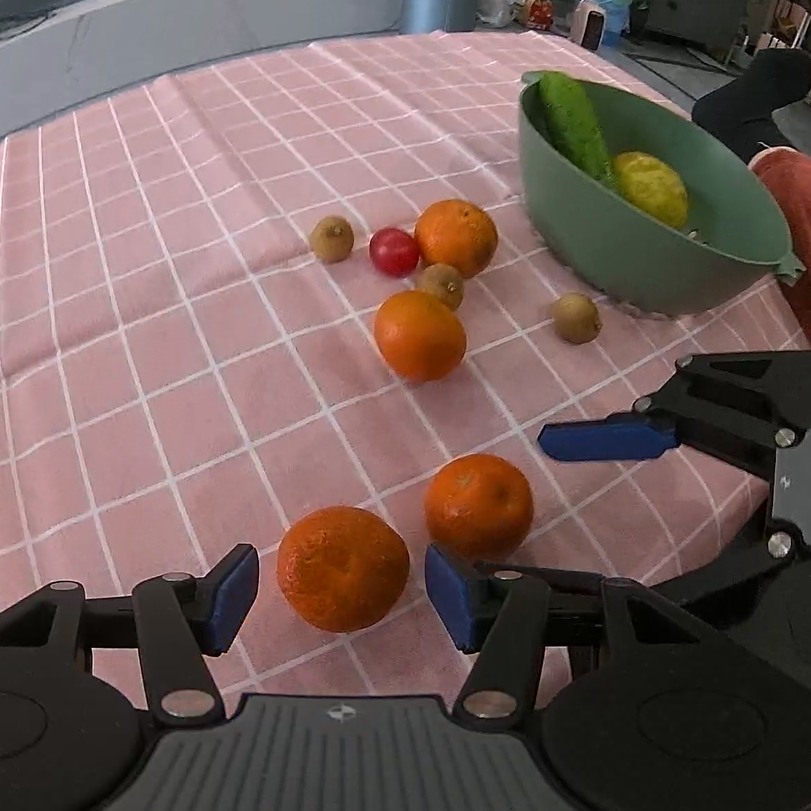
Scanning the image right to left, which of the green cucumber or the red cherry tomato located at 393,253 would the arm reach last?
the red cherry tomato

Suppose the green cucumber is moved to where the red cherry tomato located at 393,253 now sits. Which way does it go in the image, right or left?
left

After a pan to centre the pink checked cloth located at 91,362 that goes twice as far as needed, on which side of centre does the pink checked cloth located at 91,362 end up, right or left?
right

